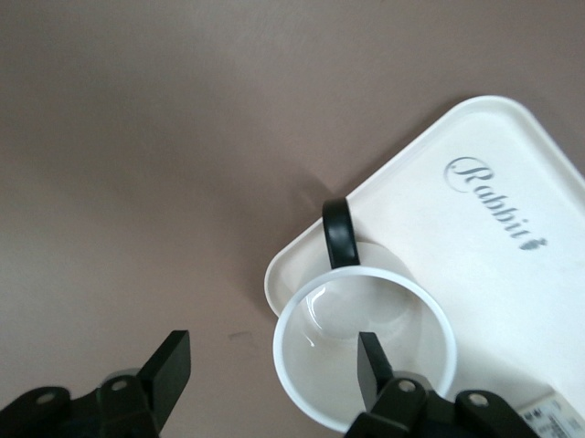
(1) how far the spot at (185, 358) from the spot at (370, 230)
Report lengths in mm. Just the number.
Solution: 157
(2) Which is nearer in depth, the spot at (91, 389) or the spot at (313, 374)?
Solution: spot at (313, 374)
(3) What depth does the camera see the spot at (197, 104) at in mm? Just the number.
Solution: 263
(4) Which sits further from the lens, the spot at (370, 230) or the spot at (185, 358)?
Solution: spot at (370, 230)
